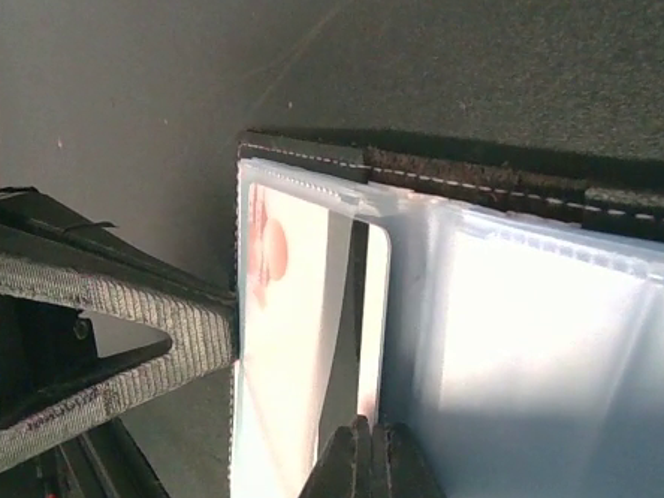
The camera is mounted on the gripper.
1. Please determine whether point (x=105, y=449) is closer to the camera than point (x=44, y=172). Yes or no?
Yes
2. Would you say point (x=51, y=192) lies more than 200 mm from where the camera is? Yes or no?
Yes
3. please estimate depth for point (x=613, y=57)
[mm] Leave out the unit.
71
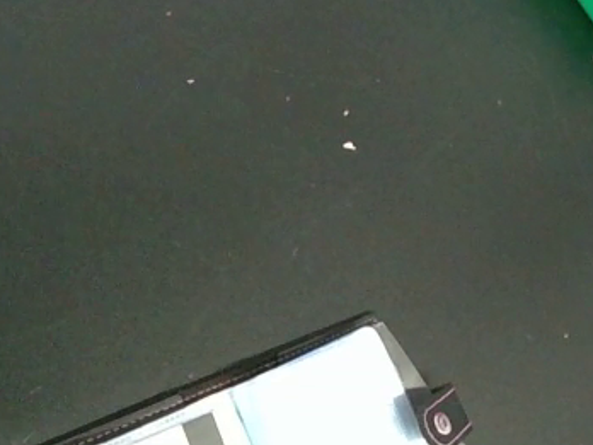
4. Please determine whether point (x=559, y=299) is closer to the camera than point (x=92, y=72). Yes or no?
No
5. Would you say point (x=588, y=210) lies more than 200 mm from where the camera is? Yes or no?
Yes
6. please estimate depth for point (x=285, y=205)
[mm] Leave out the unit.
295
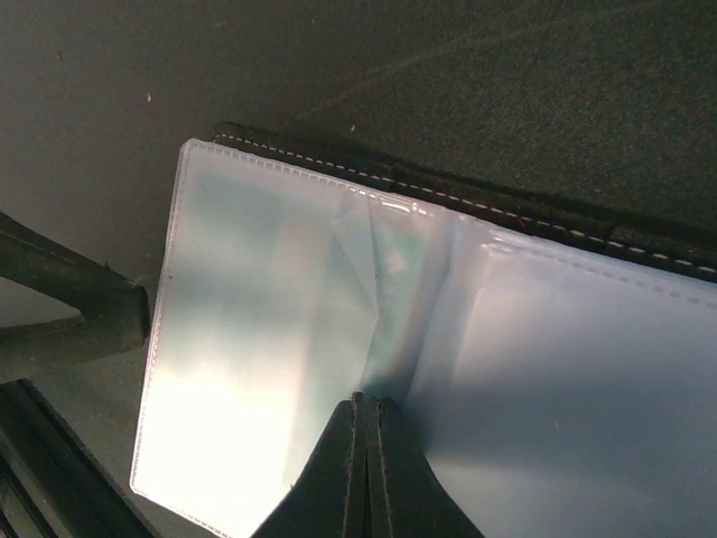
7. Please determine whether point (x=304, y=393) is closer to the camera than point (x=573, y=473). Yes or no?
No
8. Would you say point (x=495, y=409) lies more than 120 mm from where the camera is? Yes or no?
No
9. please estimate depth for point (x=44, y=71)
[mm] Leave out the unit.
171
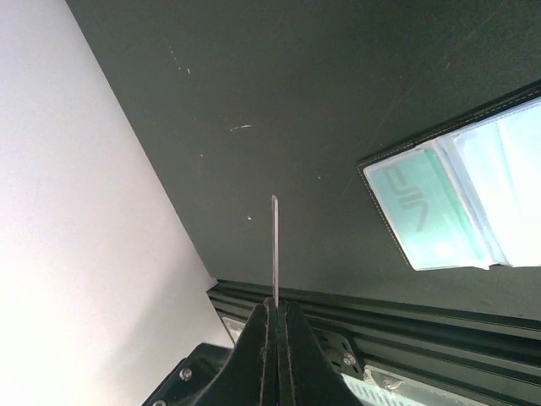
10. Please determine whether point (x=385, y=342) is closer to the camera than point (x=13, y=156). Yes or no?
Yes
11. Would you say point (x=176, y=46) lies more than 800 mm from where the camera is? Yes or no?
No
12. please estimate depth for point (x=113, y=320)
[mm] Leave out the unit.
625
